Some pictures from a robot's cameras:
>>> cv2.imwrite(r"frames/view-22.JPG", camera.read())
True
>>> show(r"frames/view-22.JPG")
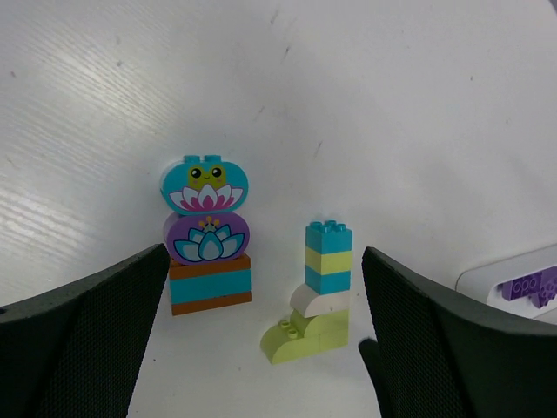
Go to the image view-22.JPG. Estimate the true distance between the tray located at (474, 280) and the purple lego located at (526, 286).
10.0 centimetres
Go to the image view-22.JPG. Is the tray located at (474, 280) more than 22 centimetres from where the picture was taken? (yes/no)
yes
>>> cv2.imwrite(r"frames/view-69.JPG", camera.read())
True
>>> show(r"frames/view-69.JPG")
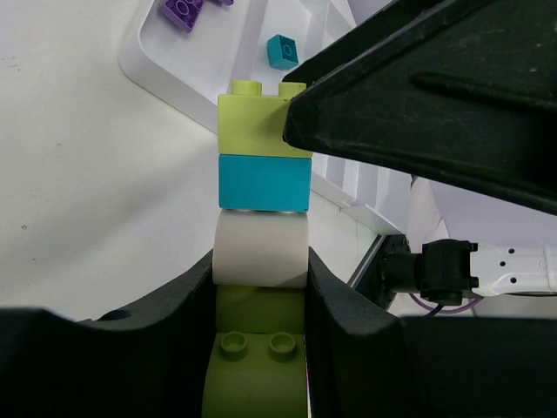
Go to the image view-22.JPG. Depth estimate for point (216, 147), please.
28.0 centimetres
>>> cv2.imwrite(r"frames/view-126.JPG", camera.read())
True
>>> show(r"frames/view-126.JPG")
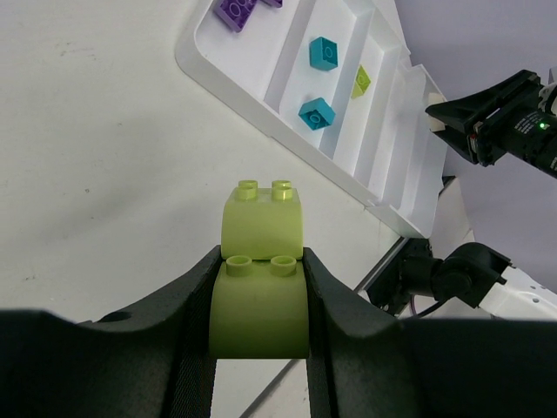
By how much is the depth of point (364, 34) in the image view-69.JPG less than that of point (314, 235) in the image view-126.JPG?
30.4 centimetres
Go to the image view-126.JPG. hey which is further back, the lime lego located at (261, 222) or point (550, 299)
point (550, 299)
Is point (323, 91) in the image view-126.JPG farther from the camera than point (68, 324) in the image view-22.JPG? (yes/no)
yes
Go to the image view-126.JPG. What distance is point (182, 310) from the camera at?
8.0 centimetres
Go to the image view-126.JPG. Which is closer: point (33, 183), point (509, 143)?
point (33, 183)
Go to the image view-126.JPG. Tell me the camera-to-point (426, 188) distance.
60.9 centimetres
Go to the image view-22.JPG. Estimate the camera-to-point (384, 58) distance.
32.8 centimetres
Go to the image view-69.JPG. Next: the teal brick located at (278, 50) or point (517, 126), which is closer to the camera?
point (517, 126)
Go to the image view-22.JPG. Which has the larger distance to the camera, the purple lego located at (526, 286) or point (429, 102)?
the purple lego located at (526, 286)
